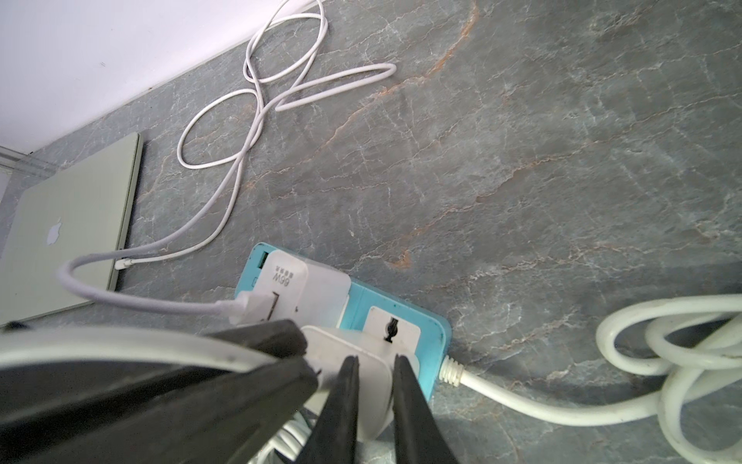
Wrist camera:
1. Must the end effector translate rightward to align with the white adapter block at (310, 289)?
nope
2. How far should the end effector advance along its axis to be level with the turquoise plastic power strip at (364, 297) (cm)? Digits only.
6.0
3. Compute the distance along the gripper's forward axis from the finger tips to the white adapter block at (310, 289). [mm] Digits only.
46
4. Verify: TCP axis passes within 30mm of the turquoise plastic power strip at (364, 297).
yep
